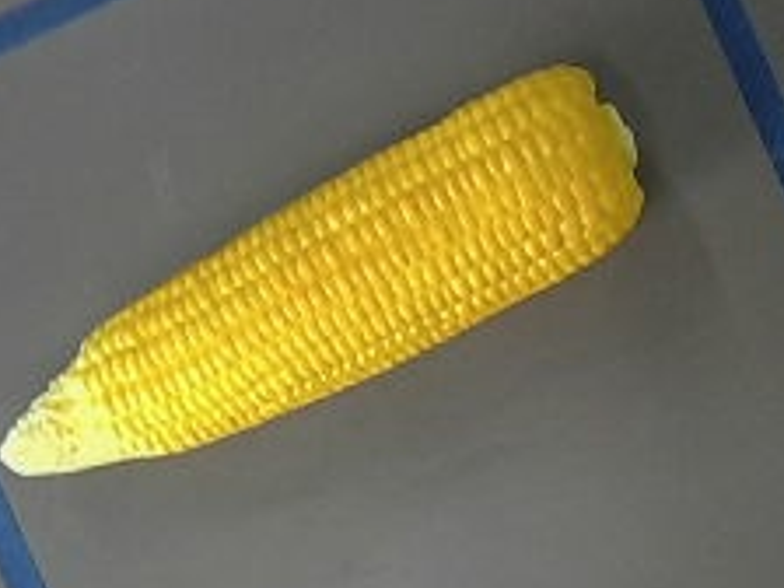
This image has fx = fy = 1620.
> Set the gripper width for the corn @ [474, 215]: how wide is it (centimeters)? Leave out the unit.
4.6
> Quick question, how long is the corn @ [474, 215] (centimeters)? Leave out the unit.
18.4
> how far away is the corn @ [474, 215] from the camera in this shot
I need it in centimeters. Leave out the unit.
39.6
